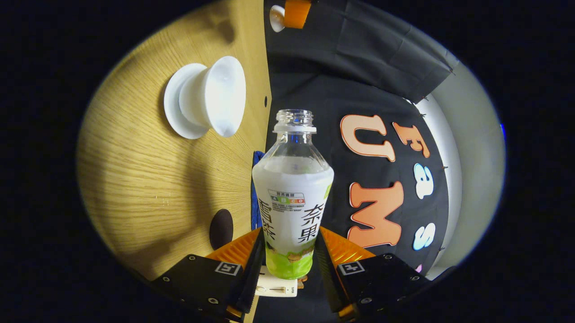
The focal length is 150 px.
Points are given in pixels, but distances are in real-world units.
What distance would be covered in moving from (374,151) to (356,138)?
109mm

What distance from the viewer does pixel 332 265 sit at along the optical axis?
2.71 inches

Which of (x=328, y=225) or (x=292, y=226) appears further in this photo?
(x=328, y=225)

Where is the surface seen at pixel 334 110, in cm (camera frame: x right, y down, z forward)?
(21.5, -28.8, 60.0)

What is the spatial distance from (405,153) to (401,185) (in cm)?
19.9

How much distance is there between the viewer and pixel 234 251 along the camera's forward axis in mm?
84

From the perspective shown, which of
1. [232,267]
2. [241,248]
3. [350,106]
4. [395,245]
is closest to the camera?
[232,267]

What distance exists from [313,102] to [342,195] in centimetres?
47.8

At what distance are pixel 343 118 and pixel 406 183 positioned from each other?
47.5cm

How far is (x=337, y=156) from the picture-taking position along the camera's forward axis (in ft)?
1.791

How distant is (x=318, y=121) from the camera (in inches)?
22.67

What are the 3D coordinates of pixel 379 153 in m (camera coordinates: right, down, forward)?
(0.410, -0.061, 0.554)

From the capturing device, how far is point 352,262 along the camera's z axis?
2.49 inches

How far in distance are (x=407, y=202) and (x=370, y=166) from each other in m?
0.299

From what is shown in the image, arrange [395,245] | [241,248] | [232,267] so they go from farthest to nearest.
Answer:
[395,245] > [241,248] > [232,267]

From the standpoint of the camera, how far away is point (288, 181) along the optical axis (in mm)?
80

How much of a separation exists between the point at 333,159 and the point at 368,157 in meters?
0.164

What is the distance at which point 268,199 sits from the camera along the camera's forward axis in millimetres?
89

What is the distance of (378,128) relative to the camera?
58.5 cm

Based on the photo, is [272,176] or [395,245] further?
[395,245]

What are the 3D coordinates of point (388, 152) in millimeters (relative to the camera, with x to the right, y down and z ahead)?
(467, -66, 556)

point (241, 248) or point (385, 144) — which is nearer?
point (241, 248)

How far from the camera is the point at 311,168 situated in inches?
3.33
